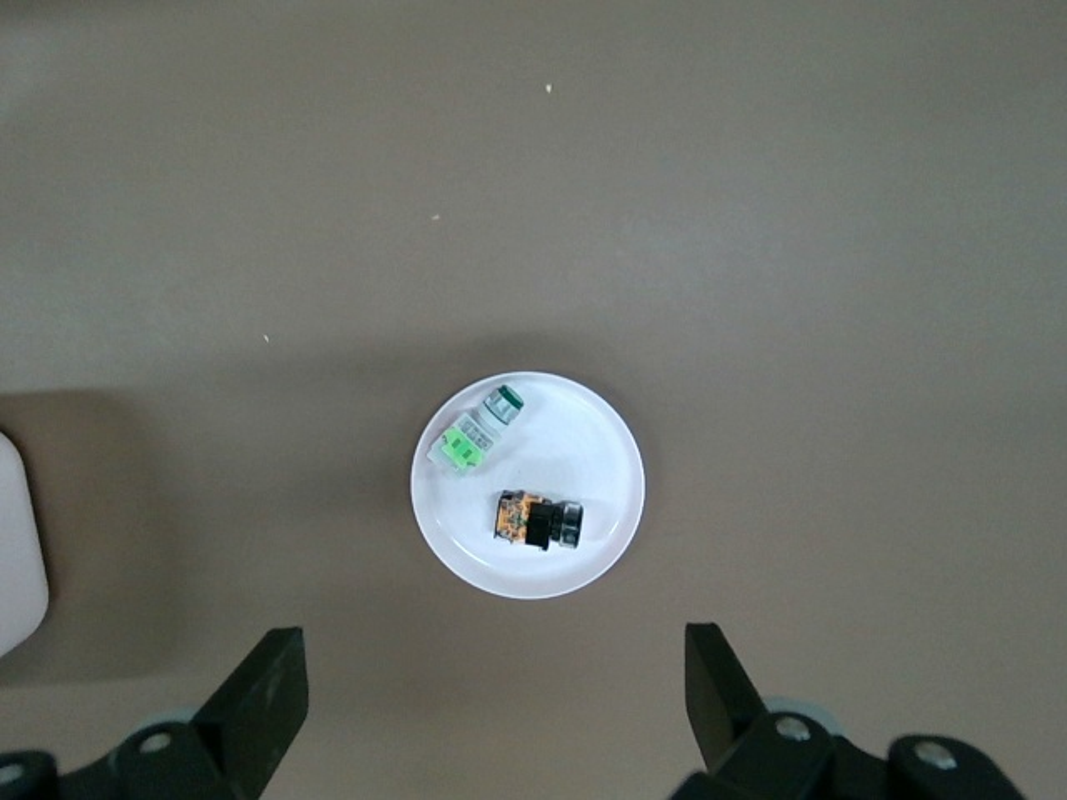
How much is the width of the plate @ column 569, row 449? Reply in plain English.
=> The real-world width of the plate @ column 569, row 449 is close to 18.4 centimetres.
Find the depth of the plate @ column 569, row 449. Reply in plain English.
=> The plate @ column 569, row 449 is at a depth of 51.7 centimetres.
